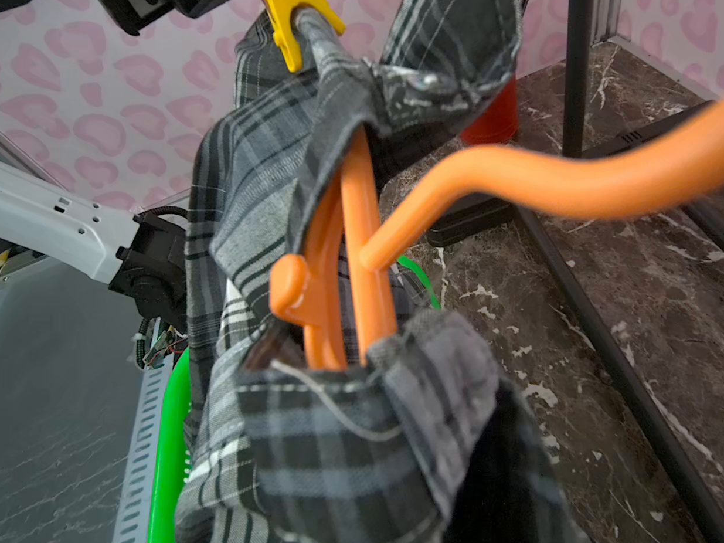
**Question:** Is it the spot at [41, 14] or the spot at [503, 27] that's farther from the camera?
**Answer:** the spot at [41, 14]

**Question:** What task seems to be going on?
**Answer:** A robot seems to be handling a plaid garment with an orange hanger.

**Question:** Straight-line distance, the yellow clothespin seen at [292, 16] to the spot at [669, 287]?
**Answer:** about 16.6 inches

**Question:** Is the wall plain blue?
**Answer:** No, it's pink with hearts.

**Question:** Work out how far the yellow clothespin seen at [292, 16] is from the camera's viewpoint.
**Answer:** about 6.1 inches

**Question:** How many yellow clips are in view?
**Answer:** There is one yellow clip, at the top.

